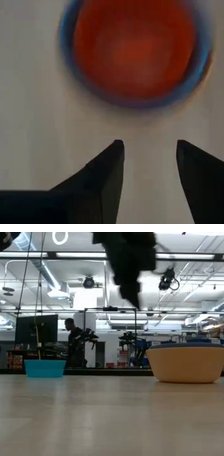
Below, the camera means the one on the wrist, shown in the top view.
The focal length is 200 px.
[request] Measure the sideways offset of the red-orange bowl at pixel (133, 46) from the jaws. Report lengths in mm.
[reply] left: 12 mm
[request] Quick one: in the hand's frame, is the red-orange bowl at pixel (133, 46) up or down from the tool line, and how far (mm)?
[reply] up: 48 mm
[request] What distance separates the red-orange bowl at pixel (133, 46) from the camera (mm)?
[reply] about 251 mm
